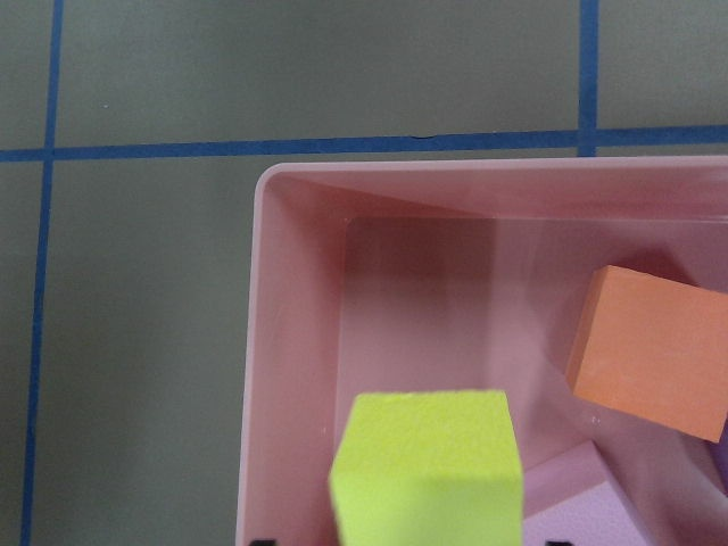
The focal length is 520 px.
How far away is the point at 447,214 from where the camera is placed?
314 mm

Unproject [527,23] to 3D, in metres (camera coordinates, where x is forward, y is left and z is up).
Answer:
(0.313, -0.097, 0.148)

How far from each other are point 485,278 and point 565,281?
4.5 cm

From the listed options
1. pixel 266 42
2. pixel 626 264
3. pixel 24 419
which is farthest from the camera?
pixel 24 419

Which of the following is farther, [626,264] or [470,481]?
[626,264]

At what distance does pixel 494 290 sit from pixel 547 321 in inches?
1.36

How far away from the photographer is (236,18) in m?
0.371

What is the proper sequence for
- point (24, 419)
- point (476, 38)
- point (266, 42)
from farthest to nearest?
point (24, 419)
point (266, 42)
point (476, 38)

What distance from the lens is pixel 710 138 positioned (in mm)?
284

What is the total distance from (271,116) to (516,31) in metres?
0.167

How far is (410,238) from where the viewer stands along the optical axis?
327 mm

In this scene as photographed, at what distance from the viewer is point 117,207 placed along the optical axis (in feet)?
1.305

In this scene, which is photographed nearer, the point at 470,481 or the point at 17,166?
the point at 470,481

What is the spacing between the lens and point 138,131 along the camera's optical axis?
39.4cm

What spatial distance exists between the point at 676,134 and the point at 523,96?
0.086 m

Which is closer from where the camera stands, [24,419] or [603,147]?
[603,147]

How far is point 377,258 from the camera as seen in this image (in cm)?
33.3

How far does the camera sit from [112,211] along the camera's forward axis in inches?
15.71

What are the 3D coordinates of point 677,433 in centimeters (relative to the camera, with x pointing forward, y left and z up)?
(28.2, -16.9, -8.8)

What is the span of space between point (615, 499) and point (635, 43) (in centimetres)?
24.2

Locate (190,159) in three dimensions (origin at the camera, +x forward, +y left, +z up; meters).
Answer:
(0.380, 0.126, 0.081)

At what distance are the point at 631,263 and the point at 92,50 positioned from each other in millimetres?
414

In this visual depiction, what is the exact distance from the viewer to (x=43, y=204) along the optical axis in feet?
1.375
